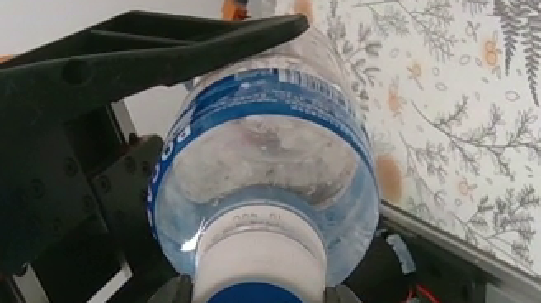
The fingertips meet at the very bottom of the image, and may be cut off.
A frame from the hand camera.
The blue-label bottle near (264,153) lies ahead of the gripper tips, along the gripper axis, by 34 millimetres.
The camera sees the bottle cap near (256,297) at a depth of 133 millimetres.
